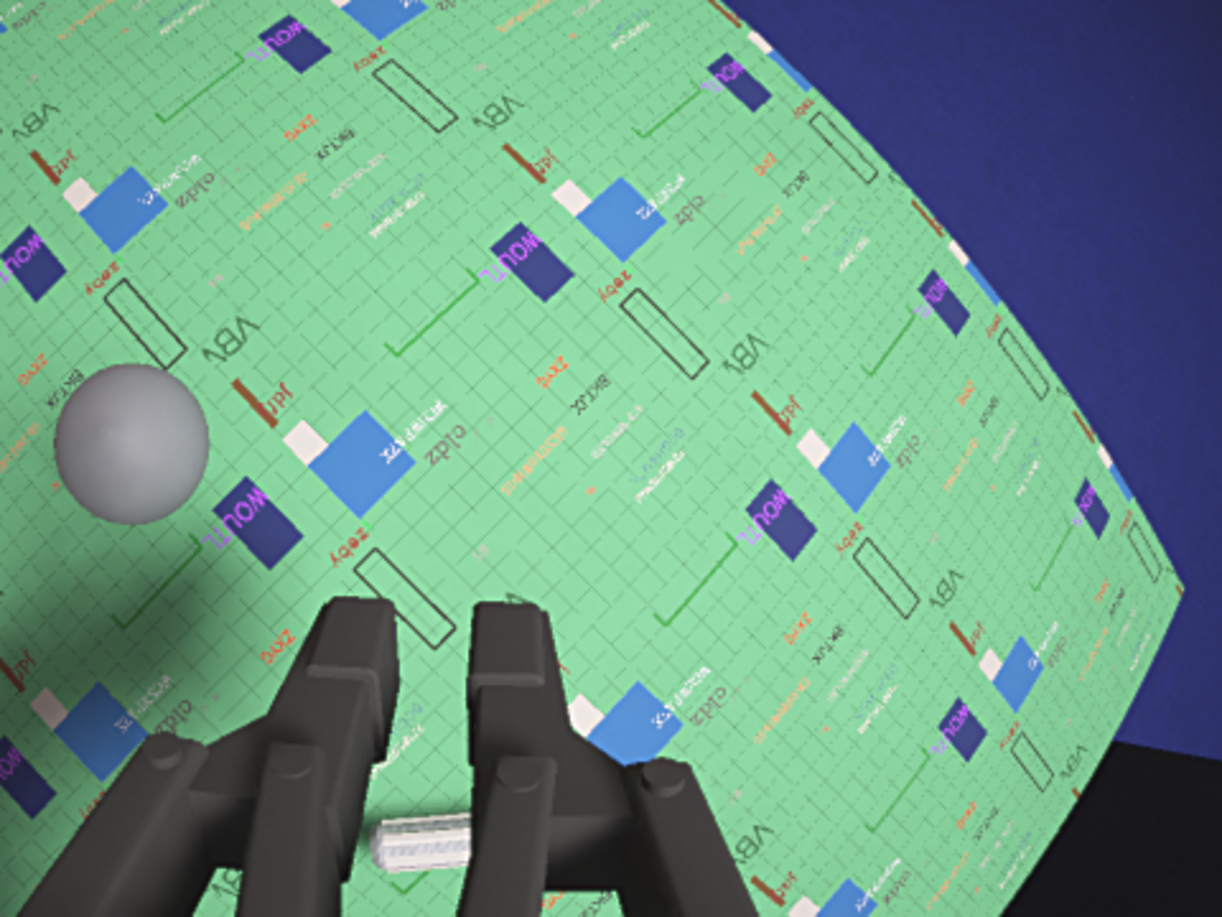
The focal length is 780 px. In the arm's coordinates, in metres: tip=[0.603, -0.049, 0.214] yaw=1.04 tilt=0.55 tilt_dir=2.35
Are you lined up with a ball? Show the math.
Ball: at (131, 444)
Spot straight below the gripper: (405, 588)
Gap right in the picture ≈ -0.091 m
Gap up in the picture ≈ 0.044 m
Picture right, in the arm's axes = (cos(yaw), sin(yaw)) = (cos(1.04), sin(1.04)) = (0.506, 0.862)
Picture up, in the arm's axes = (-sin(yaw), cos(yaw)) = (-0.862, 0.506)
Move = gap right × picture right + gap up × picture up = -0.091 × (0.506, 0.862) + 0.044 × (-0.862, 0.506) = (-0.084, -0.056) m
Goal = tip + move = (0.603, -0.049) + (-0.084, -0.056) = (0.519, -0.105) m
Length of the move = √((-0.084)² + (-0.056)²) = 0.101 m
Lined up (within 0.02 m)? 0.101 ≥ 0.02, so no
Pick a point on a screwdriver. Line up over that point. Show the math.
Screwdriver: at (421, 841)
Spot straight below the gripper: (405, 588)
Gap right in the picture ≈ 0.006 m
Gap up in the picture ≈ -0.093 m
Picture right, in the arm's axes = (cos(yaw), sin(yaw)) = (cos(1.04), sin(1.04)) = (0.506, 0.862)
Picture up, in the arm's axes = (-sin(yaw), cos(yaw)) = (-0.862, 0.506)
Move = gap right × picture right + gap up × picture up = 0.006 × (0.506, 0.862) + (-0.093) × (-0.862, 0.506) = (0.083, -0.042) m
Goal = tip + move = (0.603, -0.049) + (0.083, -0.042) = (0.686, -0.091) m
Length of the move = √(0.083² + (-0.042)²) = 0.093 m
Already lined up (within 0.02 m)? 0.093 ≥ 0.02, so no
